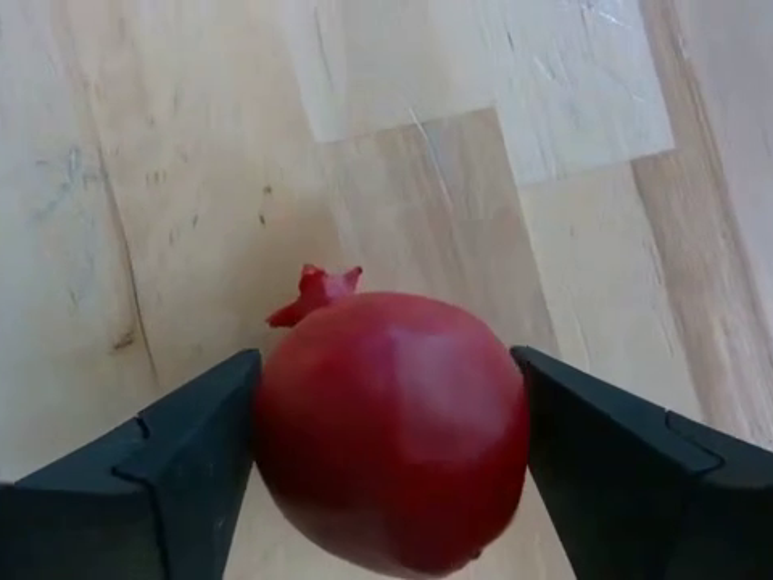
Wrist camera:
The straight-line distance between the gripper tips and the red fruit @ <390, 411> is 3.3 cm.
